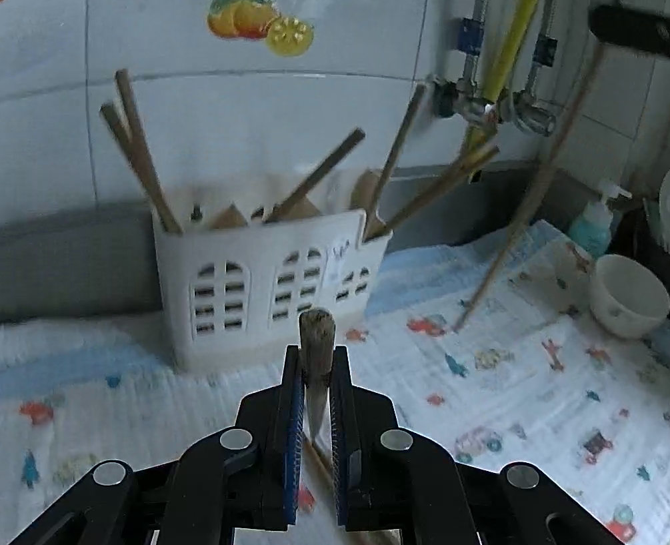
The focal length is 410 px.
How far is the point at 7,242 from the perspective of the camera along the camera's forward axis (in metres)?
0.258

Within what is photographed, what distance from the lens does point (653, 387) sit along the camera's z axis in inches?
14.46

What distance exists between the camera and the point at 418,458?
0.073 meters

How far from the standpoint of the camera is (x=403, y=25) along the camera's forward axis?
1.202ft

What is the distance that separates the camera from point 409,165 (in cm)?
48.2

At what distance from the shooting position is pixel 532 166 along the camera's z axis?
1.976ft

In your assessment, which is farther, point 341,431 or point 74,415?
point 74,415

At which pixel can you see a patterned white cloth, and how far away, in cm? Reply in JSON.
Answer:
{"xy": [549, 411], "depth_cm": 33.6}

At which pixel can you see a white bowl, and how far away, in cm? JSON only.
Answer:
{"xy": [629, 294], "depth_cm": 46.9}

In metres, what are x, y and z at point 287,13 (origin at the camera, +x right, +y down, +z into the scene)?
(-0.039, -0.223, 0.303)

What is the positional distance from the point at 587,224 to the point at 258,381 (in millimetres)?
483

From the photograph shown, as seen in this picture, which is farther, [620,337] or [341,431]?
[620,337]

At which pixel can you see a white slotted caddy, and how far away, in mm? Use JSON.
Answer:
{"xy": [272, 277], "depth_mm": 296}

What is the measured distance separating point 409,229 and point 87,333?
1.249 feet

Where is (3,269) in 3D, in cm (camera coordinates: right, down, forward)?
(-27.9, 0.1, 26.5)

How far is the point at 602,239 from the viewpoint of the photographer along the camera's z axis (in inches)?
19.49

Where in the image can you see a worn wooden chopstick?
(317, 334)

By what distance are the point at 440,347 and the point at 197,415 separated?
0.776 feet

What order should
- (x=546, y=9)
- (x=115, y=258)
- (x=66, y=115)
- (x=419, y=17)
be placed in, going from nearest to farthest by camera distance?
(x=66, y=115)
(x=115, y=258)
(x=419, y=17)
(x=546, y=9)

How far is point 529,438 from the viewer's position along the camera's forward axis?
30.9cm

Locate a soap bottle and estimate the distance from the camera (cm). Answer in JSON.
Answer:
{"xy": [595, 224], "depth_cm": 49.6}

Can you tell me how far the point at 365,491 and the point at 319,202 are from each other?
301 mm

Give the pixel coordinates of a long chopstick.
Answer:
(529, 197)
